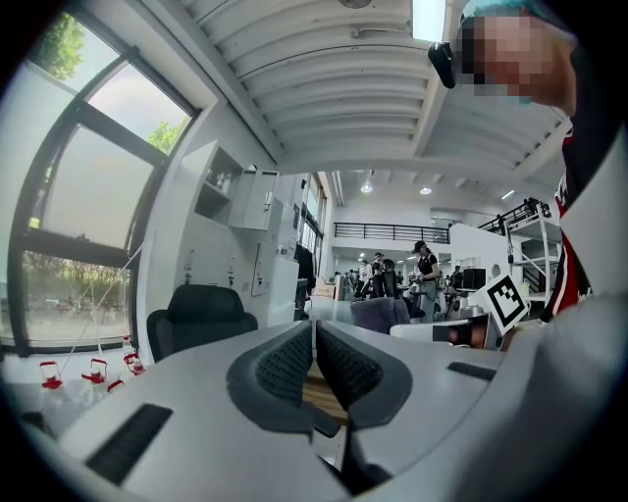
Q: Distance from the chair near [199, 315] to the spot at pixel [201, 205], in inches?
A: 29.2 in
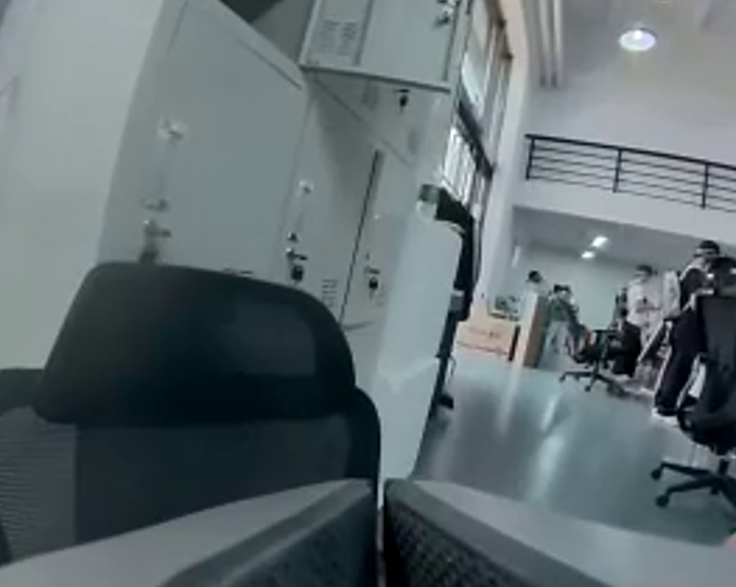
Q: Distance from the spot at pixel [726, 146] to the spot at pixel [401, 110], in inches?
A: 206.5 in
